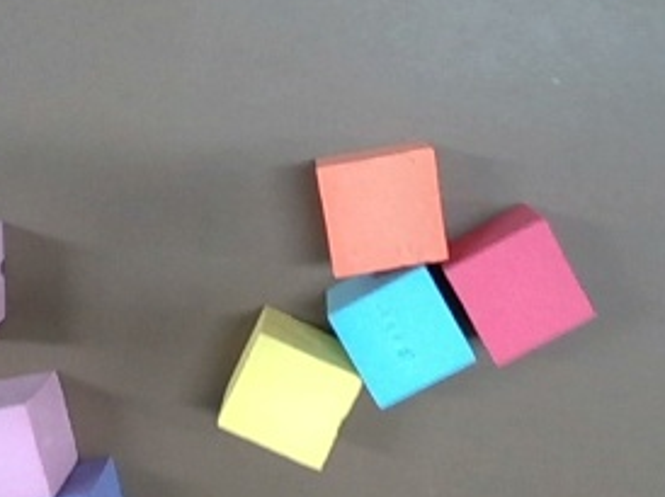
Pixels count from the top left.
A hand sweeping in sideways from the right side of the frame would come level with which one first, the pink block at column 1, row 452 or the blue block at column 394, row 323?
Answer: the blue block
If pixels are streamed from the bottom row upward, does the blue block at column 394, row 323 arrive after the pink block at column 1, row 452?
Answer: yes
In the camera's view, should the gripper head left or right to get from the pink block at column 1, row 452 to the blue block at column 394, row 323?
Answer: right
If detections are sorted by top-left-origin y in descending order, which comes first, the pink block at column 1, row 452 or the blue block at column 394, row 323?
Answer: the pink block
